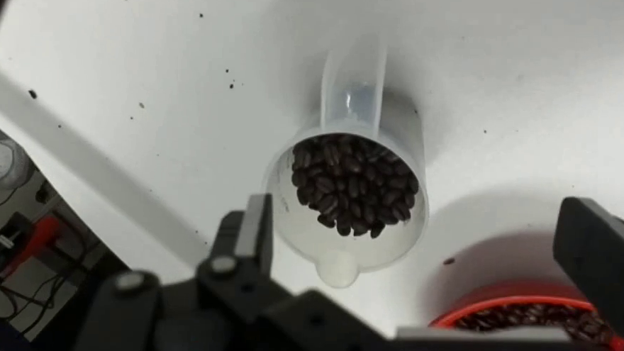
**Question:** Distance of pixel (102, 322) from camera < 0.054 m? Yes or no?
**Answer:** no

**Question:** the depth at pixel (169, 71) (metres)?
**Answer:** Estimated at 0.337 m.

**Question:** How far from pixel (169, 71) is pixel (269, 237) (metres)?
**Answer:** I'd say 0.228 m.

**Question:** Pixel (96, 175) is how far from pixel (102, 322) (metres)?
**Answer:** It comes to 0.316 m.

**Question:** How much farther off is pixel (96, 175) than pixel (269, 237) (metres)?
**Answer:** I'd say 0.245 m.

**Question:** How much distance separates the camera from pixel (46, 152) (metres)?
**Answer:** 0.373 m or so.

